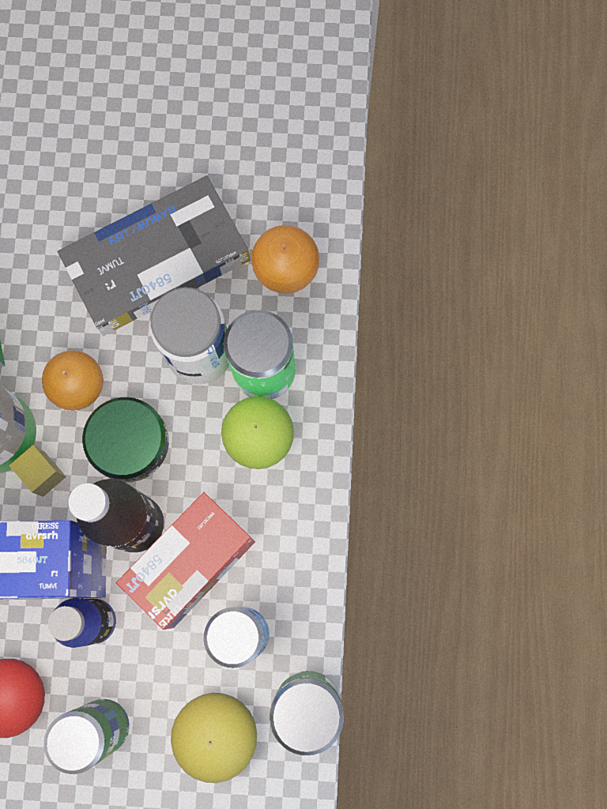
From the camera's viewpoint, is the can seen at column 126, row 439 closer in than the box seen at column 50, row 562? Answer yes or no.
No

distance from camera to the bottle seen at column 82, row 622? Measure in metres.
I'd say 0.949 m.

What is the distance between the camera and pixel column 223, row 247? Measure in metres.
It's about 1.101 m away.

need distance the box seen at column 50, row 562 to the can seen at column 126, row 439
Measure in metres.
That's roughly 0.186 m.

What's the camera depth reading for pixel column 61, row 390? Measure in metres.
I'd estimate 1.057 m.

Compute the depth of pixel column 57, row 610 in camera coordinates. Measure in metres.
Somewhere near 0.946 m.

